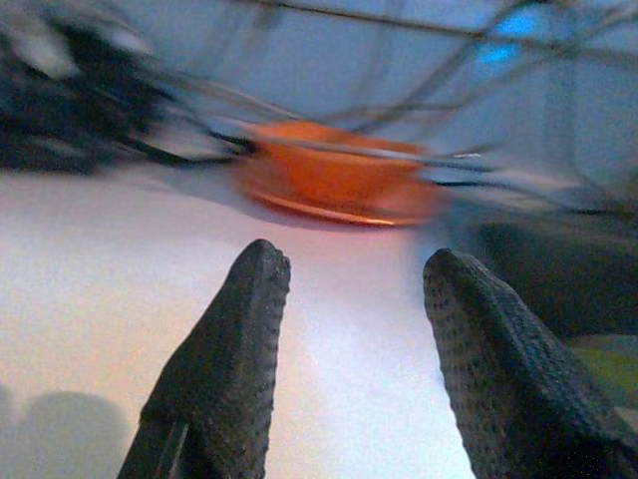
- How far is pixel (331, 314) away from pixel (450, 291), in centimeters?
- around 14.9 cm
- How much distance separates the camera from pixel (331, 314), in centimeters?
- around 23.0 cm
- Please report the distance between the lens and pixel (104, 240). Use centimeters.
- around 27.3 cm
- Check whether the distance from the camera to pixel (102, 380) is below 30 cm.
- yes
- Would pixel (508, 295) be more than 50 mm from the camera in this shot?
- yes
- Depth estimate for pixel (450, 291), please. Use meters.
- around 0.086 m
